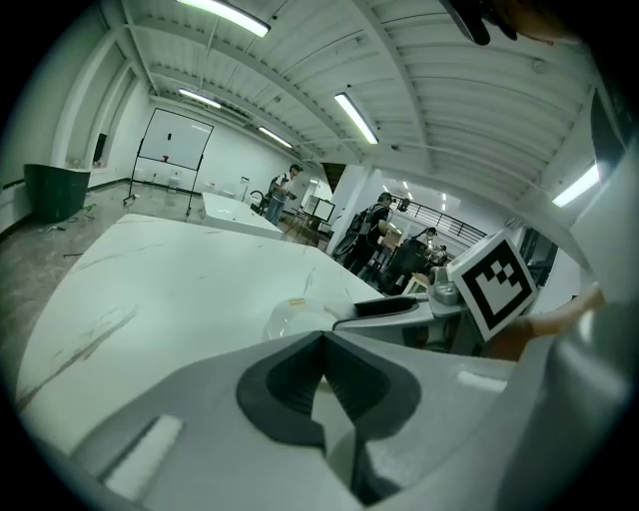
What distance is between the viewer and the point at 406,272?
6.270ft

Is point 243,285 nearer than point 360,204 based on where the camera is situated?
Yes

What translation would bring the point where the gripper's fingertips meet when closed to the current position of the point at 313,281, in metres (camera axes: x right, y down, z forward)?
(-0.030, 0.016, 0.278)

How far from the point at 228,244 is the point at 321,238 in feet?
12.642

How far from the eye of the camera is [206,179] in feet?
11.967

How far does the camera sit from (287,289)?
30.3 cm

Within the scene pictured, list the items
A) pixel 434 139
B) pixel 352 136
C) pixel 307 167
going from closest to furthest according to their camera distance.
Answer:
pixel 434 139, pixel 352 136, pixel 307 167

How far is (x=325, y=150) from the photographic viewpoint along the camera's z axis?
13.914 feet

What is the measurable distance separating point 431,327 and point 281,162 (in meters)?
5.777

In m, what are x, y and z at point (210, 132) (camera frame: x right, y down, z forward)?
(-2.037, -2.266, 1.911)

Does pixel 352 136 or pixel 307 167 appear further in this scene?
pixel 307 167

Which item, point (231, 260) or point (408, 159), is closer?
point (231, 260)

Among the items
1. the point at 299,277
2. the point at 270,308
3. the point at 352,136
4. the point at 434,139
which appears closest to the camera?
the point at 270,308

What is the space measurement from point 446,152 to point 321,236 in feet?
11.300

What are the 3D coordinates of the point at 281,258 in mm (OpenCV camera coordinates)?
(-119, 10, 434)

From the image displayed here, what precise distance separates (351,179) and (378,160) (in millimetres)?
920

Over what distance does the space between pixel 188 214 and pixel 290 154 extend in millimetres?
3774

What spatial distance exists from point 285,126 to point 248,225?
410.2 centimetres

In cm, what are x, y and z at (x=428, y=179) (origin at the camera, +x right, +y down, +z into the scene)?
(233.3, -166.3, 265.5)

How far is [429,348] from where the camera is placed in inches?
4.40

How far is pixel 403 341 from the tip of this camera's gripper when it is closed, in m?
0.075

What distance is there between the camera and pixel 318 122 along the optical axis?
113.99 inches

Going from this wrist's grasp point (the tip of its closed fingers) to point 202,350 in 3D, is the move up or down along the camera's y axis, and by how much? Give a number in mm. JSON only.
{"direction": "down", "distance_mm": 46}

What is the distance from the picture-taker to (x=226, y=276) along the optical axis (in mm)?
246

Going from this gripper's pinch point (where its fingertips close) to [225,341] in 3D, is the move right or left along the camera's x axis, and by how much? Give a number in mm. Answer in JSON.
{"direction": "left", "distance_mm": 118}

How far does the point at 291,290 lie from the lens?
306mm

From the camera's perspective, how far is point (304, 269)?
438mm
